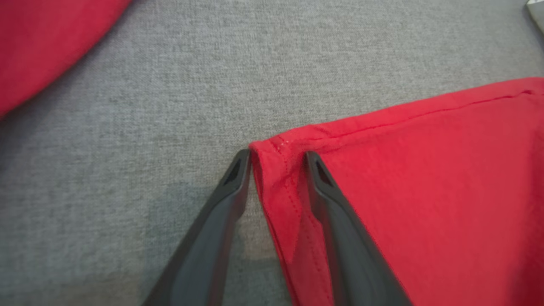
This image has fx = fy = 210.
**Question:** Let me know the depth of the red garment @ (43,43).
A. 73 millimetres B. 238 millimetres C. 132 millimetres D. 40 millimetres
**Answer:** A

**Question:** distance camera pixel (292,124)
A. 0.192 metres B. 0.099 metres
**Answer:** B

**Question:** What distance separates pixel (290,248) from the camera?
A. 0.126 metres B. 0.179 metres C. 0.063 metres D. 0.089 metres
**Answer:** D

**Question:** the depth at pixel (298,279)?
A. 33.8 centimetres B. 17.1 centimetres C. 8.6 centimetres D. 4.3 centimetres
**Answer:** C

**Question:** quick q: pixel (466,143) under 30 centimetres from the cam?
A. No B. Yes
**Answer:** B

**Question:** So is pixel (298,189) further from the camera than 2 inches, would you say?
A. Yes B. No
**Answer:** A

